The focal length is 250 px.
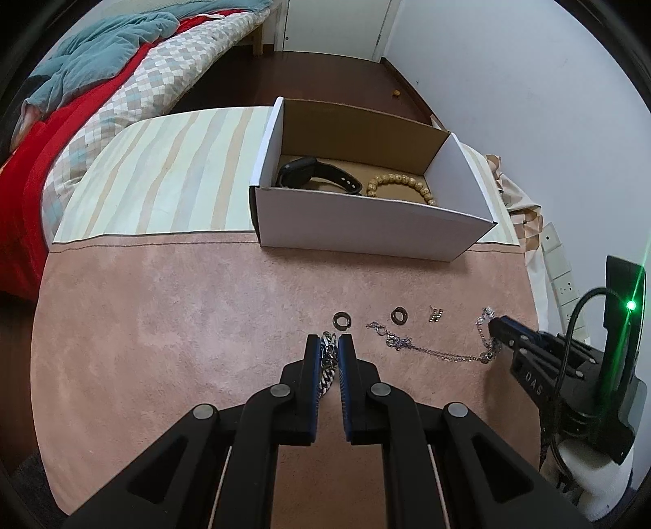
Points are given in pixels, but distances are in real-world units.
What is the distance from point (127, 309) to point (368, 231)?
0.665ft

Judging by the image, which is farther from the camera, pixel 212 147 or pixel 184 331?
pixel 212 147

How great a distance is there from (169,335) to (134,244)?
0.10 meters

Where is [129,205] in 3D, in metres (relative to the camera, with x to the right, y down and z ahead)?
(-0.202, -0.072, 0.189)

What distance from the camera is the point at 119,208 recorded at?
0.607 feet

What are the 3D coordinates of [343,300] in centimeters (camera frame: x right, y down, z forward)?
(1.2, 1.8, 19.0)

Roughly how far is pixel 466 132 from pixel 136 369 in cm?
135.2

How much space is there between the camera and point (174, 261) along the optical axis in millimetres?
177

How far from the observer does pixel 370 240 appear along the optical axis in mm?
189

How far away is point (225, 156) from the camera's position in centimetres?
23.2

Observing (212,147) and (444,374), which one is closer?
(444,374)

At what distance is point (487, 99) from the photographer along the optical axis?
70.7 centimetres

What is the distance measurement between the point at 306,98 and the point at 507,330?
4.511 ft

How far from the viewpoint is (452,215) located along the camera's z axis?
0.16 metres

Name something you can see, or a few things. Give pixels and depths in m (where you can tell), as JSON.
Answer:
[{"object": "pink cloth", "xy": [183, 318], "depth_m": 0.162}, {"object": "white cardboard box", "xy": [366, 220], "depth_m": 0.164}, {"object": "black watch", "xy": [317, 173], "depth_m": 0.217}, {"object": "striped cushion", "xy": [171, 171], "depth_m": 0.213}, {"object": "chunky silver chain bracelet", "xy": [328, 366]}, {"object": "small silver earring", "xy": [436, 315], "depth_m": 0.197}]

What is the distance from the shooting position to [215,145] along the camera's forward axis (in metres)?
0.24

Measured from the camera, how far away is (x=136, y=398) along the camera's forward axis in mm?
128

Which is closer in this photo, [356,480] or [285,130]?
[356,480]
